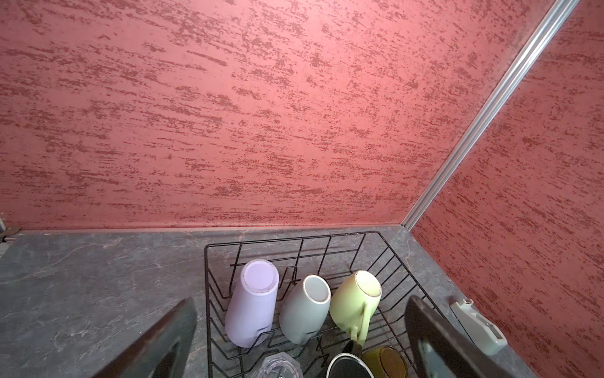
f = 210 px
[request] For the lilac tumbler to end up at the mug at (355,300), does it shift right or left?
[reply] right
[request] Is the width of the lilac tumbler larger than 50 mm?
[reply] yes
